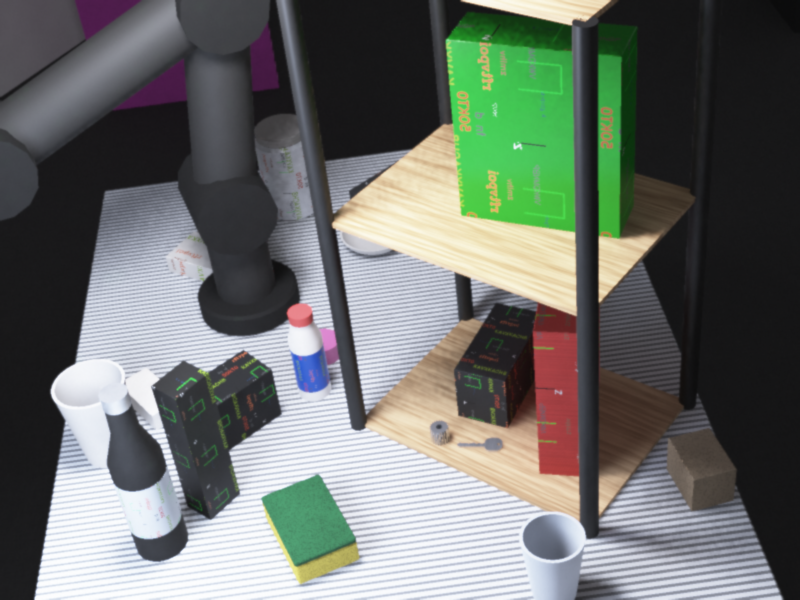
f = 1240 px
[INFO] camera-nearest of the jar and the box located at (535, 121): the box
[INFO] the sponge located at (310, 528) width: 0.08 m
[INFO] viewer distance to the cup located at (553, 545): 1.30 m
